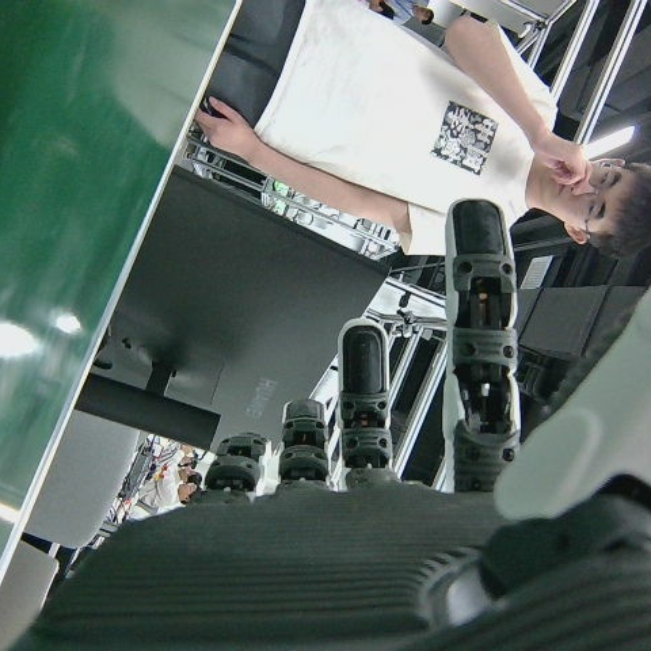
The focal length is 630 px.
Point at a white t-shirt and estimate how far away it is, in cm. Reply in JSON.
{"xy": [356, 75], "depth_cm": 123.9}
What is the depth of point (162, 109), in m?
0.195
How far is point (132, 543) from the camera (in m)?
0.092
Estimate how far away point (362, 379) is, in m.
0.229
